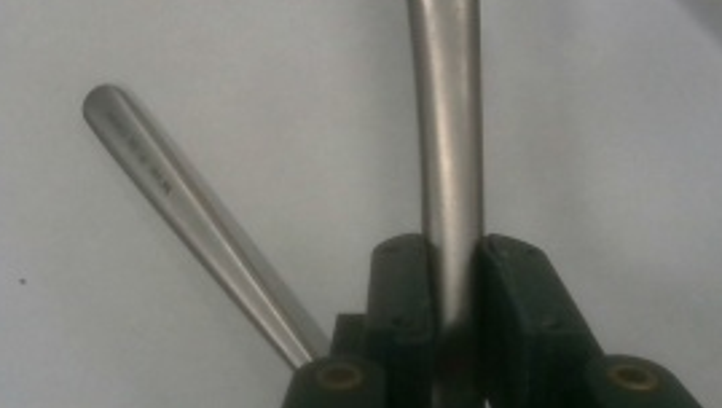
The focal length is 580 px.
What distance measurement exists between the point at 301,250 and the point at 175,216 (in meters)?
0.034

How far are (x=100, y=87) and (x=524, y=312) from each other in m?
0.135

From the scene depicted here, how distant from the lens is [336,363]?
0.071 metres

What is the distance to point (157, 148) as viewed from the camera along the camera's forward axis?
155 millimetres

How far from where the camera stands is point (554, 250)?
13.5cm

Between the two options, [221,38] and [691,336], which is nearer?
[691,336]

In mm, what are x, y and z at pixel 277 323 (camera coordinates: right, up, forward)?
(-20, -29, 140)

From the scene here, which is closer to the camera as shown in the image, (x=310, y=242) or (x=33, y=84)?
(x=310, y=242)

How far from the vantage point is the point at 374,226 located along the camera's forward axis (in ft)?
0.471

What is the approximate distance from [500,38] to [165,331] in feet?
0.366

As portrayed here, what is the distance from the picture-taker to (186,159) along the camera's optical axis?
155mm

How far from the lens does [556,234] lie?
0.136m

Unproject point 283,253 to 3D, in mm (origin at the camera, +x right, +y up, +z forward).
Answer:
(-19, -13, 146)

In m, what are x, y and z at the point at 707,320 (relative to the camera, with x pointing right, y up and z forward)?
(0.079, -0.027, 0.126)

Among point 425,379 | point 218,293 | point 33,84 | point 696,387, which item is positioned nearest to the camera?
point 425,379

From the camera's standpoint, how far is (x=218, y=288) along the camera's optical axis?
0.147 m

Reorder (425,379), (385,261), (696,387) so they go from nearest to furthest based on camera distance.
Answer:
(425,379) < (385,261) < (696,387)

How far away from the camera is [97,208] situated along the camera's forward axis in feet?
0.514

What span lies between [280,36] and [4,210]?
0.285 feet

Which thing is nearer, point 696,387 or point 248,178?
point 696,387

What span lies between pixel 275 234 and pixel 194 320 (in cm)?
2.9

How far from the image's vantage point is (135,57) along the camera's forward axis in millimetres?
164
